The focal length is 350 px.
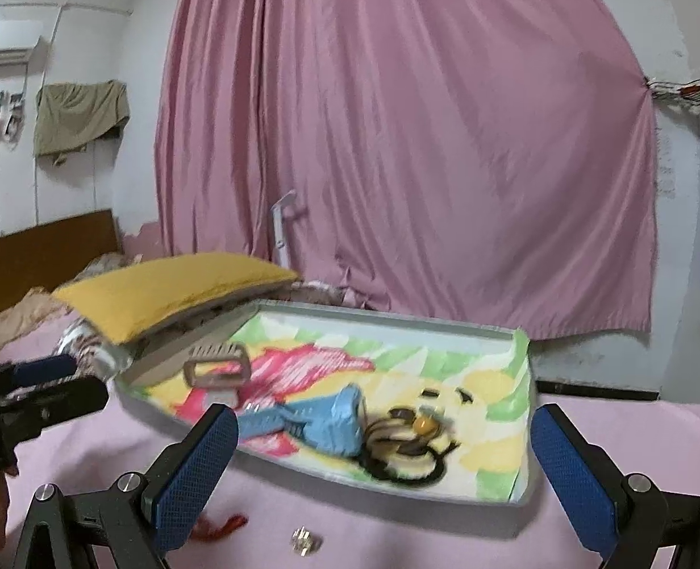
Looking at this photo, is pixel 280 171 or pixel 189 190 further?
pixel 189 190

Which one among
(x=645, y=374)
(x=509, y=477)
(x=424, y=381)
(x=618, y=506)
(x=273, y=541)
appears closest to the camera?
(x=618, y=506)

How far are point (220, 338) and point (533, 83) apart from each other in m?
1.248

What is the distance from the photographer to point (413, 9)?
1.032 m

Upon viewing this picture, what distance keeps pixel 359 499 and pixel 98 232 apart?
9.054ft

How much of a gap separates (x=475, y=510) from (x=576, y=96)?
51.76 inches

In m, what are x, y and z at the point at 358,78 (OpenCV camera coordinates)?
(0.018, -0.846, 1.258)

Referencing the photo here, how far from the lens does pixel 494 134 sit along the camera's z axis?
42.63 inches

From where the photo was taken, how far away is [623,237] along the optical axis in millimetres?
966

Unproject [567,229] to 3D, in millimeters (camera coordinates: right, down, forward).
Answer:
(769, -211, 1066)

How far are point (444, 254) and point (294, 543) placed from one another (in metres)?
1.242

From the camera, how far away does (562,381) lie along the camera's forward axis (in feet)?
4.059

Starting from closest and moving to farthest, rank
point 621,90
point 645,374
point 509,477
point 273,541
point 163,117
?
point 273,541 → point 509,477 → point 621,90 → point 645,374 → point 163,117

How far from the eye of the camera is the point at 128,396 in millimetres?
252

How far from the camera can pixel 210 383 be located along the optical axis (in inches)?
11.29

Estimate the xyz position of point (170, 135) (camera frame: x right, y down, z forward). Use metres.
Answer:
(-1.057, -0.875, 1.708)

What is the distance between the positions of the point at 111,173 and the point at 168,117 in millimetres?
972

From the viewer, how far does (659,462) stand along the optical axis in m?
0.161

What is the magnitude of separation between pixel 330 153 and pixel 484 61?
28.41 inches

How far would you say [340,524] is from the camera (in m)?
0.171

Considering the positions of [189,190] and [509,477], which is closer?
[509,477]

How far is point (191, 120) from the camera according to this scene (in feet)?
5.384

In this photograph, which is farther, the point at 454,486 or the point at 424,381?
the point at 424,381
